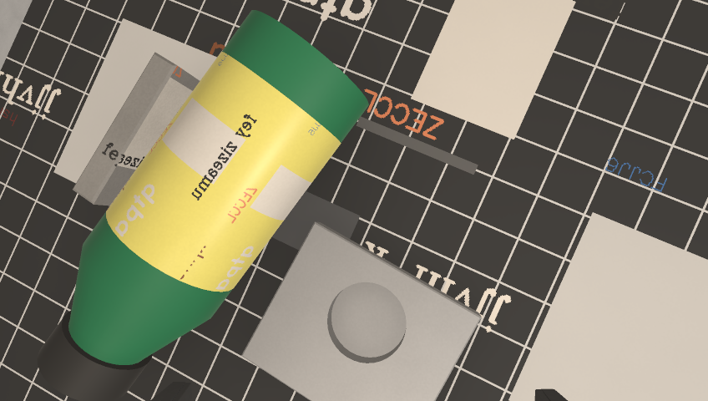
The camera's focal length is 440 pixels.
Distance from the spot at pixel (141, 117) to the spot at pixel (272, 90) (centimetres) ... 5.5
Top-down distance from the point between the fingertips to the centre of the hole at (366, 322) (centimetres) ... 1.1
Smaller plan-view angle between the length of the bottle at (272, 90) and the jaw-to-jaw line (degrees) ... 53
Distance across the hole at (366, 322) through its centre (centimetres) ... 2.6
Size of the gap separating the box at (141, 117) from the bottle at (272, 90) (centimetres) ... 0.8
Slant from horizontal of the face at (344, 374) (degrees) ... 0
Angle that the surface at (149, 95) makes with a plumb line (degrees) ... 89
